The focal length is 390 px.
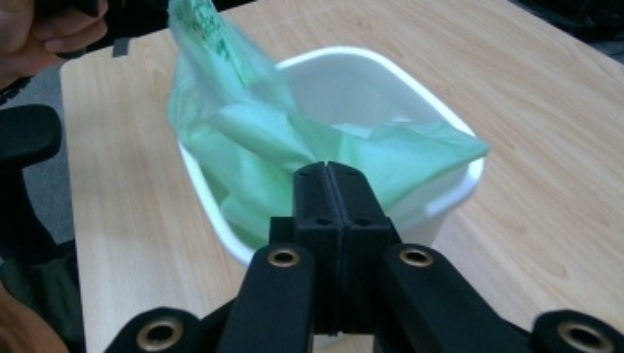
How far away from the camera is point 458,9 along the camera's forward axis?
547 mm

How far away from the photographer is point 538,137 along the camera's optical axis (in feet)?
1.291

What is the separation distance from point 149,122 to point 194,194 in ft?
0.419

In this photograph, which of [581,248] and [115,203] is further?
[115,203]

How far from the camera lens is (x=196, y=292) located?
306 millimetres

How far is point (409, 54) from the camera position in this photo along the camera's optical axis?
489 mm

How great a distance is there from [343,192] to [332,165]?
1.02 inches

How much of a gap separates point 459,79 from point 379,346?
432 mm

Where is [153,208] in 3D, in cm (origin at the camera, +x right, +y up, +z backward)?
(-15.0, -3.1, -35.9)

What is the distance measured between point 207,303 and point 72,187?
0.201m

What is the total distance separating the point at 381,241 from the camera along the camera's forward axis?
80 millimetres

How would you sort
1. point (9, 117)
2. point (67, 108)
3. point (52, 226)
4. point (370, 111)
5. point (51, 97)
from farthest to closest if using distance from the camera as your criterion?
point (51, 97) → point (52, 226) → point (67, 108) → point (9, 117) → point (370, 111)

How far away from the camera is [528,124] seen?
0.405 metres

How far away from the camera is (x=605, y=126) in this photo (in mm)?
399

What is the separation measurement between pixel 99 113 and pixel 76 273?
193 millimetres

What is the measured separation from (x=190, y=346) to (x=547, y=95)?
47.5 centimetres

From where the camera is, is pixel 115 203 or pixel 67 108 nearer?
pixel 115 203

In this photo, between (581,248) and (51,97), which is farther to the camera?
(51,97)

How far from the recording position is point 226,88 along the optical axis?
16.4 cm

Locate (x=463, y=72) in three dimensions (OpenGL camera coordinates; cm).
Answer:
(17.4, 12.0, -46.2)

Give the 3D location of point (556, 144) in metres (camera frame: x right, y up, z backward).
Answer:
(0.233, 0.031, -0.387)

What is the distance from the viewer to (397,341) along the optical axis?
7.2 cm

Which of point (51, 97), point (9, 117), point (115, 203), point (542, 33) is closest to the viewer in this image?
point (115, 203)
